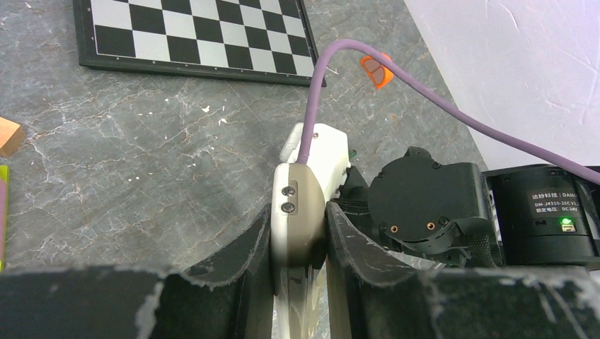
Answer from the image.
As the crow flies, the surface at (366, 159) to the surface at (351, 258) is 17.3 in.
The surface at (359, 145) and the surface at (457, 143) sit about 12.1 in from each other.
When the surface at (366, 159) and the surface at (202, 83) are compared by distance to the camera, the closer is the surface at (202, 83).
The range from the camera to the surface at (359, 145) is 20.1 in.
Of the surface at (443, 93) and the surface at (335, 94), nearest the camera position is the surface at (335, 94).
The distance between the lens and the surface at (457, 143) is 26.9 in.
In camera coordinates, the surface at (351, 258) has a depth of 3.2 in.
